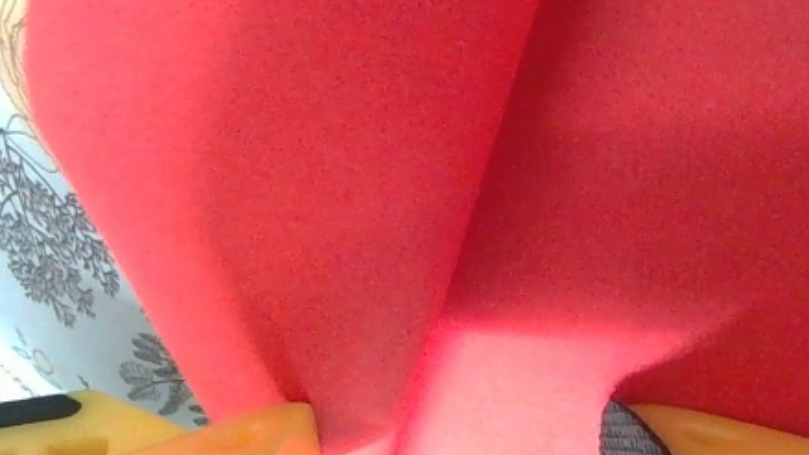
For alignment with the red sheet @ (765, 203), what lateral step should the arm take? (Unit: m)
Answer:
My estimate is 0.028 metres to the right.
